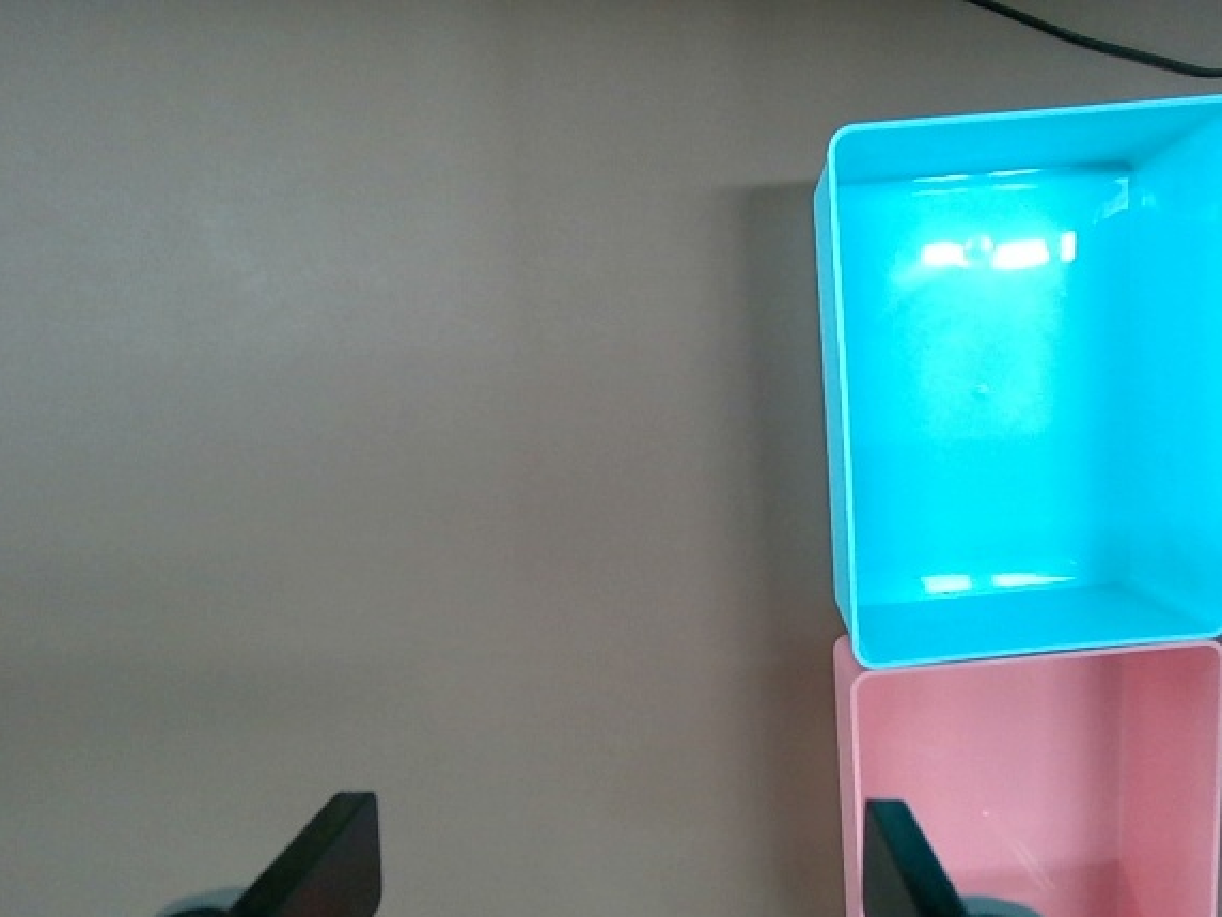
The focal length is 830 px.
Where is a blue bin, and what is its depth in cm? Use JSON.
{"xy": [1030, 268], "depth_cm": 57.4}
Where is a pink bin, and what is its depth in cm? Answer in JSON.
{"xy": [1058, 779], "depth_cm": 63.7}
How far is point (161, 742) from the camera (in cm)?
61.3
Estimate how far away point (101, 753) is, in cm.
61.2
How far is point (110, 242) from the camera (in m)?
0.554
